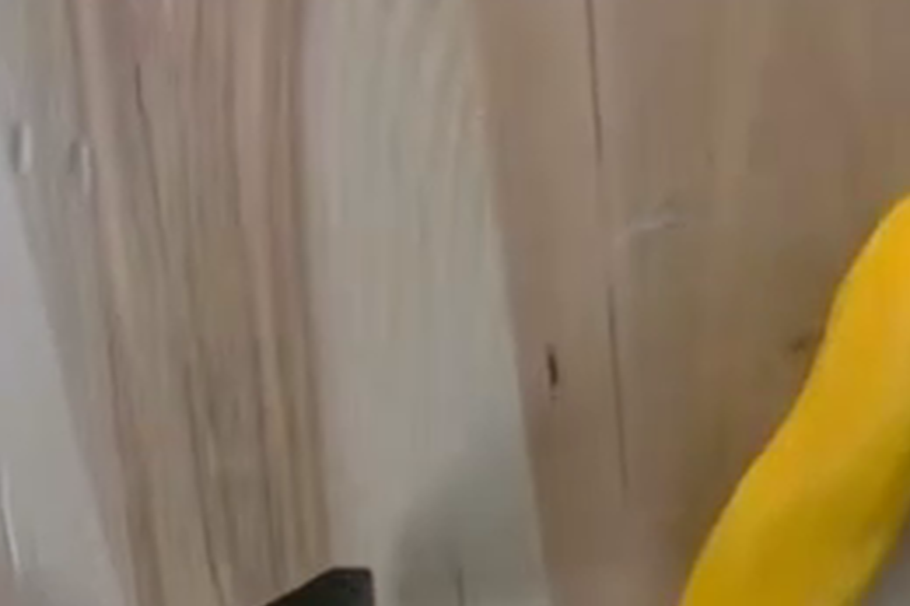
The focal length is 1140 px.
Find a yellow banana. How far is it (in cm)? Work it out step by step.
Position in the image: (810, 520)
Opposite edges: (760, 459), (897, 531)
Size in pixels = sqrt((897 - 760)^2 + (531 - 459)^2) = 155 px
Physical size ≈ 1.4 cm
Depth = focal length * physical size / size in pixels = 1140 * 1.4 / 155 = 10.3 cm
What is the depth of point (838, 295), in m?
0.102
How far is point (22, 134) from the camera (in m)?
0.101
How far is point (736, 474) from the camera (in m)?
0.107
